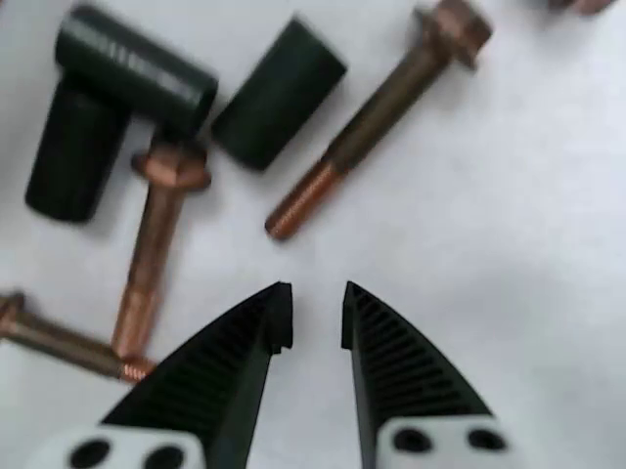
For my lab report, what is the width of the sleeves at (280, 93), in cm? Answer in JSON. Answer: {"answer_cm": 1.8}
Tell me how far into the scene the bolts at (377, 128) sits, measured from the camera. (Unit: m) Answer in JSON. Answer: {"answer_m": 0.123}
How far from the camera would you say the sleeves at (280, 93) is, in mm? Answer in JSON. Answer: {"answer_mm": 112}
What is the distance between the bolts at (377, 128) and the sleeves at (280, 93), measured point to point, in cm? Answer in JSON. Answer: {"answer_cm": 2.9}
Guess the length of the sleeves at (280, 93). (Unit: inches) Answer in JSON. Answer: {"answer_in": 1.5}
